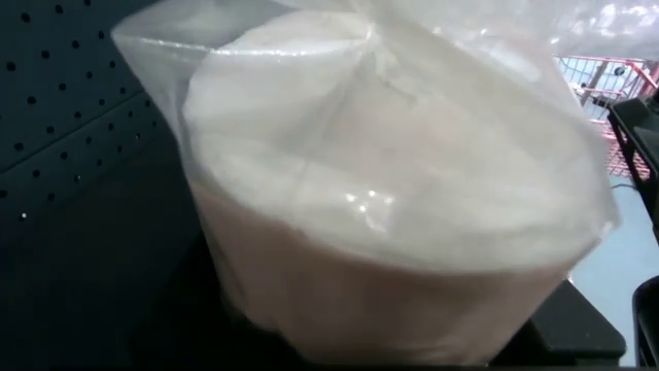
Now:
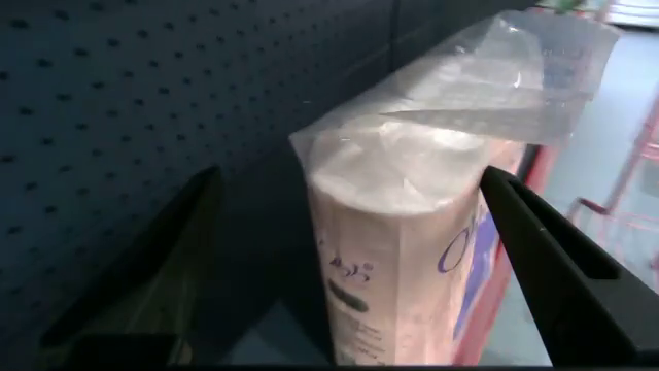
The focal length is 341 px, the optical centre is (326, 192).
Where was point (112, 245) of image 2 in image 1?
out of view
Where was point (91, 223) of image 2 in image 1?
out of view
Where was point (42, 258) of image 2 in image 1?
out of view
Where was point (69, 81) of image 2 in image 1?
out of view
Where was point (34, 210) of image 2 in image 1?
out of view
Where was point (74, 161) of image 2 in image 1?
out of view
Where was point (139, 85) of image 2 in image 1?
out of view
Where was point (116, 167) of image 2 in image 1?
out of view
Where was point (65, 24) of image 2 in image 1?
out of view
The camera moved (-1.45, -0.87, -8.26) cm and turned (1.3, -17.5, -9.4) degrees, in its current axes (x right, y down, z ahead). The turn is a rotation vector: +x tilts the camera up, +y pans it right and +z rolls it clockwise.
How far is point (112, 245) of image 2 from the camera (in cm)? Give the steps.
In image 1: out of view, so can't triangulate
Estimated depth: about 34.6 cm
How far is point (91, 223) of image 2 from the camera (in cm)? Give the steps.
In image 1: out of view, so can't triangulate
Estimated depth: about 32.3 cm
